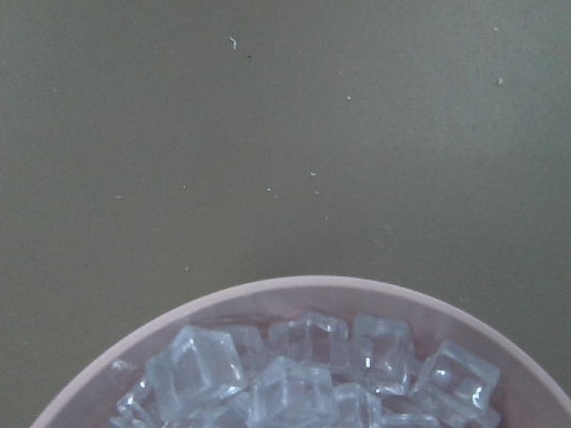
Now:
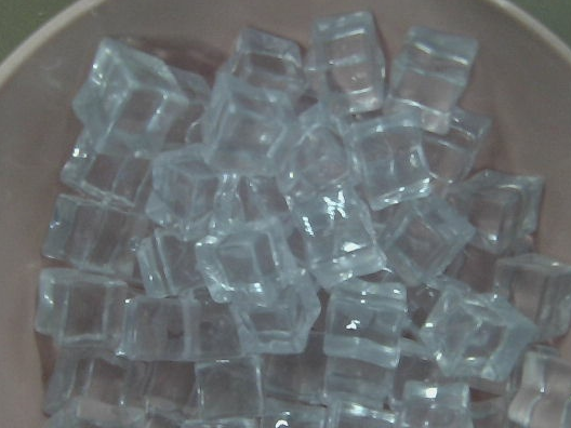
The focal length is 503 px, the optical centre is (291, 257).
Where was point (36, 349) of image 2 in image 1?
out of view
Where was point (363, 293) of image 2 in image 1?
out of view
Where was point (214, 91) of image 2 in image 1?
[266, 362]
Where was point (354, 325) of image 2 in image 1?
out of view
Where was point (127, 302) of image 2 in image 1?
out of view
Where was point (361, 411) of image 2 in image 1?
out of view
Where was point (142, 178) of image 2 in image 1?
[187, 424]
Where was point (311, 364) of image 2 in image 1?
out of view
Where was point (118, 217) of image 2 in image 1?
out of view
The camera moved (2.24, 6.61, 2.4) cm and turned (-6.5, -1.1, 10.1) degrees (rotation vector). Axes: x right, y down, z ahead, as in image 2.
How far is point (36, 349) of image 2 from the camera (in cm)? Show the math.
Match in image 1: out of view, so can't triangulate
Estimated depth: about 14.9 cm
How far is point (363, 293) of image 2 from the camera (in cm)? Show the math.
Match in image 1: out of view, so can't triangulate
Estimated depth: about 16.0 cm
